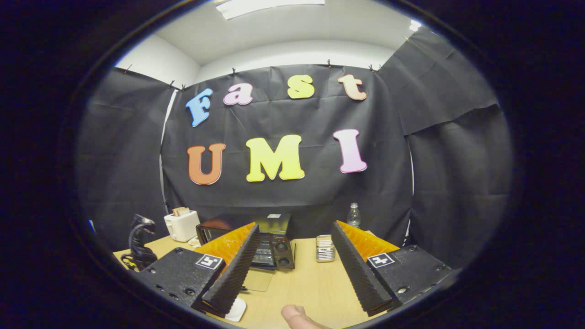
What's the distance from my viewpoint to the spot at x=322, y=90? 94.9 cm
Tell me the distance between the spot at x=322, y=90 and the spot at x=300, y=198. 89.3 cm
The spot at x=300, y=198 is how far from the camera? 84.7 cm
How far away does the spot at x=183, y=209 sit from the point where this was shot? 66.3 cm
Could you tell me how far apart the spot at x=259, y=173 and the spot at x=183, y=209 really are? 55.3 cm
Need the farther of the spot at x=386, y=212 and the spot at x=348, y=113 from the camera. The spot at x=348, y=113
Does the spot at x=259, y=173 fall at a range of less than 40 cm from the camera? No
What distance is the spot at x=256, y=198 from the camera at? 85.5 cm
